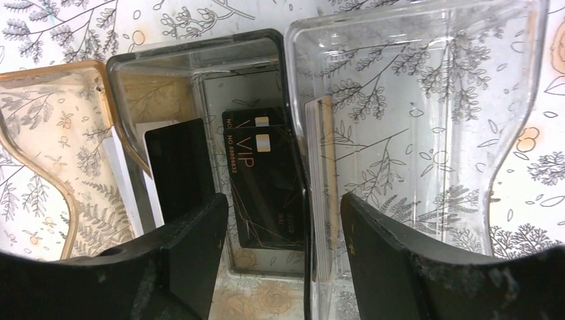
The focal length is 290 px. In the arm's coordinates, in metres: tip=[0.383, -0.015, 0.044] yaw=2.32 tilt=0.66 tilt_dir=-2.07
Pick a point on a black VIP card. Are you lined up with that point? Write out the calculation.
Black VIP card: at (263, 174)
Where the gripper would land if lowered straight down: (297, 179)
Gap right in the picture ~ -0.023 m
Gap up in the picture ~ 0.002 m
Picture right, in the arm's axes = (cos(yaw), sin(yaw)) = (cos(2.32), sin(2.32)) = (-0.681, 0.732)
Picture up, in the arm's axes = (-sin(yaw), cos(yaw)) = (-0.732, -0.681)
Move = gap right * picture right + gap up * picture up = -0.023 * (-0.681, 0.732) + 0.002 * (-0.732, -0.681) = (0.014, -0.018) m
New position = tip + move = (0.383, -0.015) + (0.014, -0.018) = (0.397, -0.033) m
Length of the move = sqrt(0.014**2 + (-0.018)**2) = 0.023 m
Lined up (within 0.02 m)? 0.023 >= 0.02, so no
